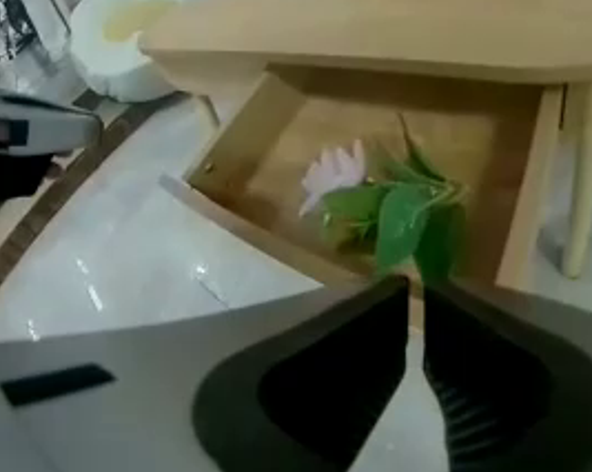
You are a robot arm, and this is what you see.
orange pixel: orange not visible
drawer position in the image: (267,185)
